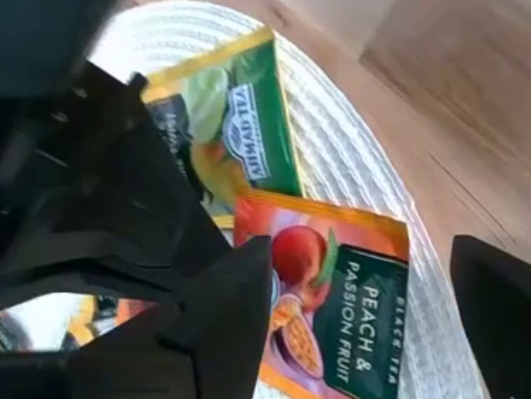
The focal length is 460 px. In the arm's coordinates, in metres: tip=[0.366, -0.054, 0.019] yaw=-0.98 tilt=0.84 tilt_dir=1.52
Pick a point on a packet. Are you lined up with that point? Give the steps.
Packet: pixel (215, 100)
Spot straight below the gripper: (419, 248)
Gap right in the picture ≈ -0.086 m
Gap up in the picture ≈ 0.055 m
Picture right, in the arm's axes = (cos(yaw), sin(yaw)) = (cos(-0.98), sin(-0.98)) = (0.557, -0.830)
Picture up, in the arm's axes = (-sin(yaw), cos(yaw)) = (0.830, 0.557)
Move = gap right × picture right + gap up × picture up = -0.086 × (0.557, -0.830) + 0.055 × (0.830, 0.557) = (-0.002, 0.102) m
Goal = tip + move = (0.366, -0.054) + (-0.002, 0.102) = (0.364, 0.048) m
Distance to move = √((-0.002)² + 0.102²) = 0.102 m
Lined up (within 0.02 m)? 0.102 ≥ 0.02, so no
